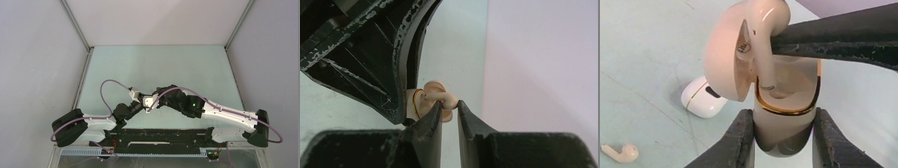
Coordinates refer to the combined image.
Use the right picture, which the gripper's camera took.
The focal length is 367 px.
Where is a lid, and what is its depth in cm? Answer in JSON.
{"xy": [730, 50], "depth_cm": 11.5}
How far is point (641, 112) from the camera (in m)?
0.372
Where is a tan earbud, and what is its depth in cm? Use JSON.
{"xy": [766, 60], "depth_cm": 12.0}
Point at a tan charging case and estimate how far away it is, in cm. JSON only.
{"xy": [796, 85], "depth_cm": 12.5}
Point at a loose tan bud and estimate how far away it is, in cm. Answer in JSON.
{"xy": [630, 154], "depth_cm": 32.0}
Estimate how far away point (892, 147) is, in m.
0.516
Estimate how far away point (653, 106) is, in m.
0.384
